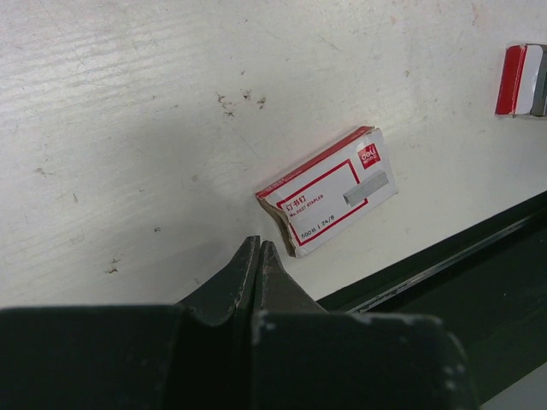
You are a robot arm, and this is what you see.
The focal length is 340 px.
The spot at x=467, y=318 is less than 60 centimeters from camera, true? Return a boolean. True
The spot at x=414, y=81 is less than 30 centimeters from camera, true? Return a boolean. True
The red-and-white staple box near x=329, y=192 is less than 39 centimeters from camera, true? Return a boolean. True
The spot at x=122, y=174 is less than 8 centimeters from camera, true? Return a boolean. False
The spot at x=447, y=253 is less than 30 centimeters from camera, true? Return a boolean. True
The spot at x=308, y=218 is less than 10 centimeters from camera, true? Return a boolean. False
